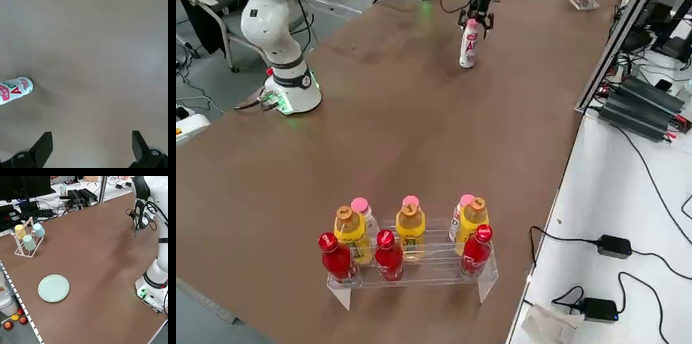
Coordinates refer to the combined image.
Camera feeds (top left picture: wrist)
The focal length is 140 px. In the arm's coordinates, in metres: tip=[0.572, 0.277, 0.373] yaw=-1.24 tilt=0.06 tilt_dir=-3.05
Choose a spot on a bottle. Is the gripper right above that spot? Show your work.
Bottle: pixel (10, 91)
Where the gripper would land: (100, 82)
Error right in the picture ≈ -0.255 m
Error up in the picture ≈ -0.003 m
Picture right, in the arm's axes = (cos(yaw), sin(yaw)) = (cos(-1.24), sin(-1.24)) = (0.325, -0.946)
Picture up, in the arm's axes = (-sin(yaw), cos(yaw)) = (0.946, 0.325)
Move = error right × picture right + error up × picture up = -0.255 × (0.325, -0.946) + (-0.003) × (0.946, 0.325) = (-0.086, 0.240) m
New position = tip + move = (0.572, 0.277) + (-0.086, 0.240) = (0.486, 0.517) m
Length of the move = √((-0.086)² + 0.240²) = 0.255 m
Lined up (within 0.02 m)? 0.255 ≥ 0.02, so no
